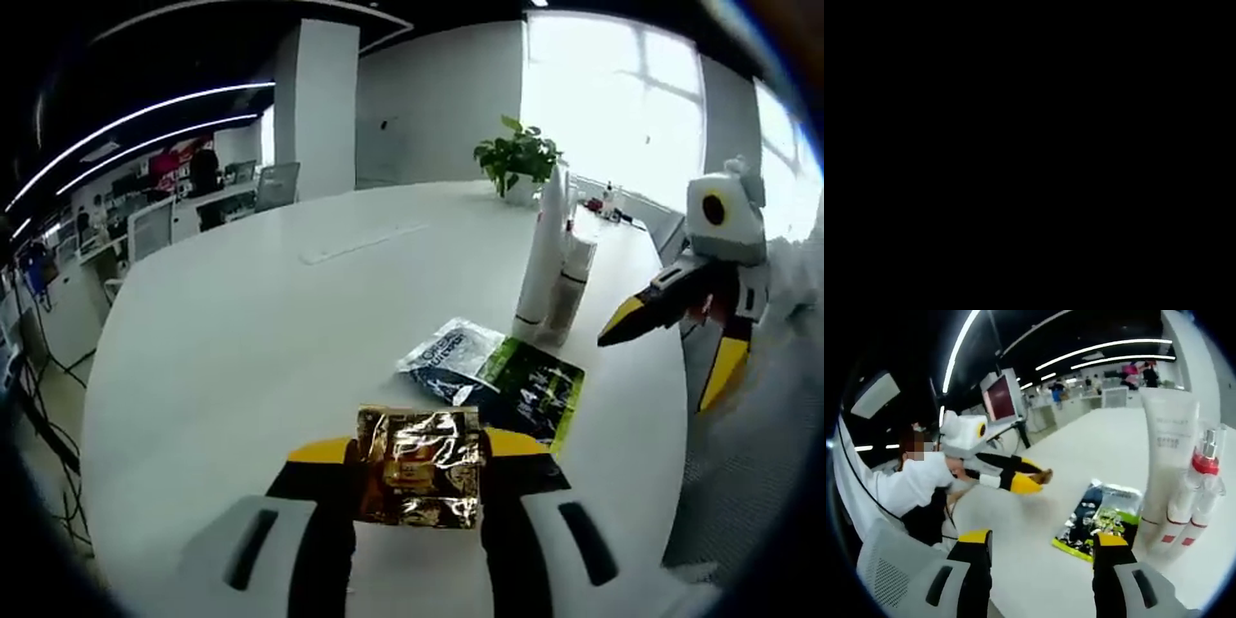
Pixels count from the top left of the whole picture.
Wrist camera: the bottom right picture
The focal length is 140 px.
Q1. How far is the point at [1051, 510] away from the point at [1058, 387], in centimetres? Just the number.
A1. 428.9

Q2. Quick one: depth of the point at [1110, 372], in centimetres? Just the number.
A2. 295.6

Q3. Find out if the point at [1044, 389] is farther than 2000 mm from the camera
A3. Yes

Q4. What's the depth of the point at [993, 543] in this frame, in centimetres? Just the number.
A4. 22.3

